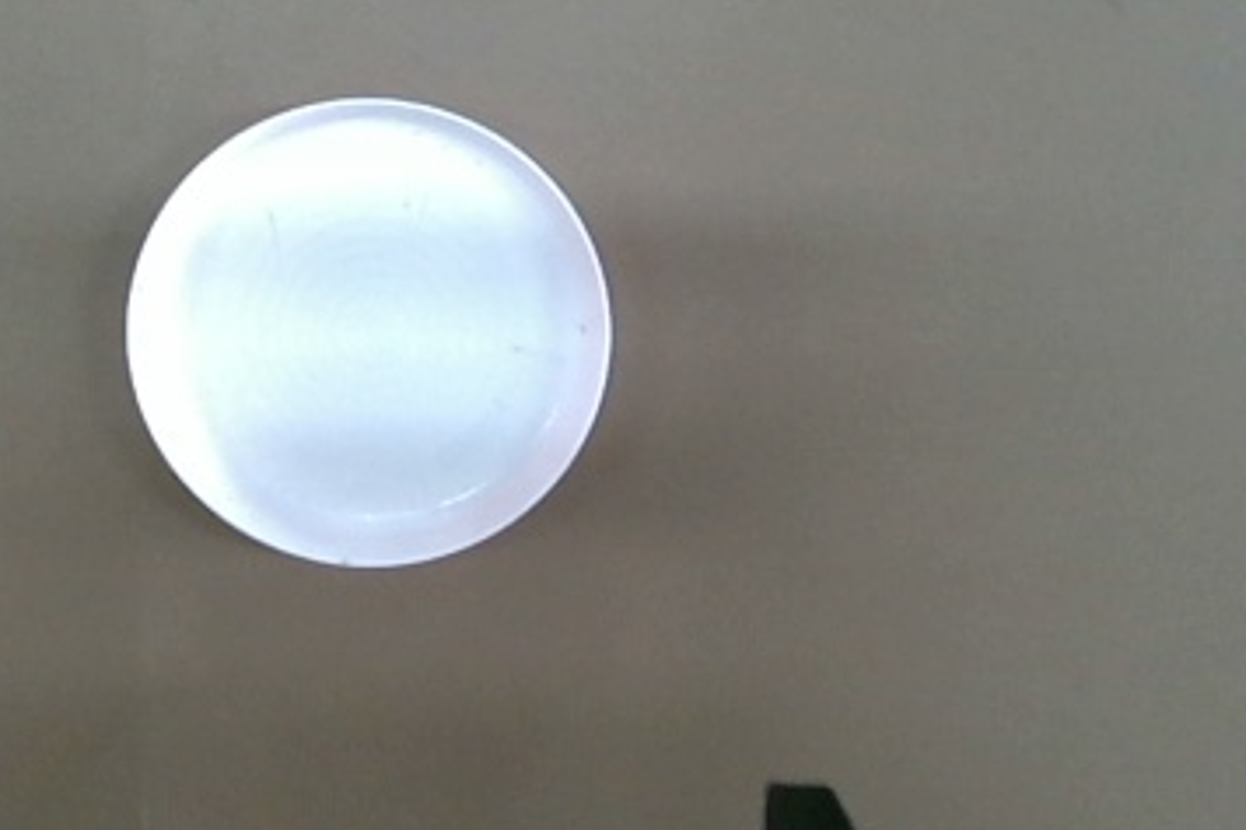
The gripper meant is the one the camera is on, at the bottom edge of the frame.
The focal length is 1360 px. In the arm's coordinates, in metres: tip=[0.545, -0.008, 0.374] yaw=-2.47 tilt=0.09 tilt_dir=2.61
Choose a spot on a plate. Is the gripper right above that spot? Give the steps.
Plate: at (369, 323)
Going straight down, the gripper lands at: (397, 282)
Offset right in the image ~ -0.012 m
Offset up in the image ~ -0.016 m
Image right, in the arm's axes = (cos(yaw), sin(yaw)) = (cos(-2.47), sin(-2.47)) = (-0.783, -0.622)
Image up, in the arm's axes = (-sin(yaw), cos(yaw)) = (0.622, -0.783)
Move = offset right * image right + offset up * image up = -0.012 * (-0.783, -0.622) + (-0.016) * (0.622, -0.783) = (-0.001, 0.020) m
Target = tip + move = (0.545, -0.008) + (-0.001, 0.020) = (0.544, 0.012) m
Length of the move = sqrt((-0.001)**2 + 0.020**2) = 0.02002 m
Lined up (within 0.02 m)? 0.02002 >= 0.02, so no
